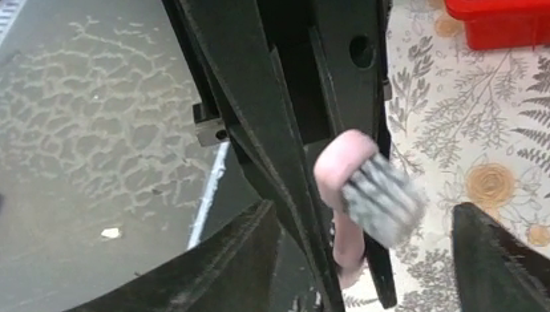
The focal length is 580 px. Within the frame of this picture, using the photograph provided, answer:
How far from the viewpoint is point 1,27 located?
0.768 m

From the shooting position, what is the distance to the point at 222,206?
20.91 inches

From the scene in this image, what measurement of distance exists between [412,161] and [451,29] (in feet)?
0.489

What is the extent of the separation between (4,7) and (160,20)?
9.45 inches

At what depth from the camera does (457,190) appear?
465mm

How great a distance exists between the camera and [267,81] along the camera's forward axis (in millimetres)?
173

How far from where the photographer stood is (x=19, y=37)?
2.454ft

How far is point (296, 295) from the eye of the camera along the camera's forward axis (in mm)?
470

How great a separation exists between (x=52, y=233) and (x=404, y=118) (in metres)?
0.350

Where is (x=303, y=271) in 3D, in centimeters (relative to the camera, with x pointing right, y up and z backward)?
(2.5, -9.4, -47.3)

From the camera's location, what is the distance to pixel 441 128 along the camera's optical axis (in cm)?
49.8

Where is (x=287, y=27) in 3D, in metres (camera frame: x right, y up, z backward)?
(0.005, 0.042, -0.189)

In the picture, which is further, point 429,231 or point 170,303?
point 429,231

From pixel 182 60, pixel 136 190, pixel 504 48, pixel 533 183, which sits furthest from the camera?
pixel 182 60

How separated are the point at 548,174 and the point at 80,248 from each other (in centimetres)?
42.2

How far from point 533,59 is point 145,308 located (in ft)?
1.632

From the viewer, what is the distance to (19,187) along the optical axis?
2.054ft

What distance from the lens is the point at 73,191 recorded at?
0.599 meters

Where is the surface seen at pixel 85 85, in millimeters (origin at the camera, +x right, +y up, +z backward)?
(-204, 78, -669)

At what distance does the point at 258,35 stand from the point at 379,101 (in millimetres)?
43

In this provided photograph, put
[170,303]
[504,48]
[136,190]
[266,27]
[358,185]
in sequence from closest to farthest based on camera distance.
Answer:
[170,303] → [358,185] → [266,27] → [504,48] → [136,190]

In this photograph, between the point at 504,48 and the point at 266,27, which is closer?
the point at 266,27

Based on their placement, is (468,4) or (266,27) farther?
(468,4)
